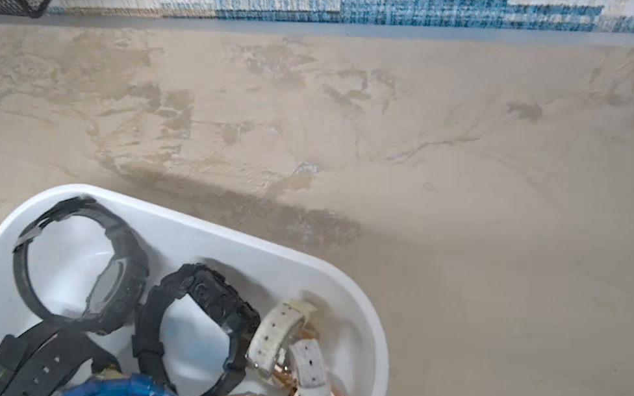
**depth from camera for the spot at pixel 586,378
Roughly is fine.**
0.27 metres

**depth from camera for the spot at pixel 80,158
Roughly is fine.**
0.36 metres

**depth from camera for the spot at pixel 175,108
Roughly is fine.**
0.39 metres

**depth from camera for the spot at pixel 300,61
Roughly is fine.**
0.41 metres

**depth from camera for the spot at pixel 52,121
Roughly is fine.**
0.39 metres

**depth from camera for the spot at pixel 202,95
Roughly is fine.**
0.40 metres

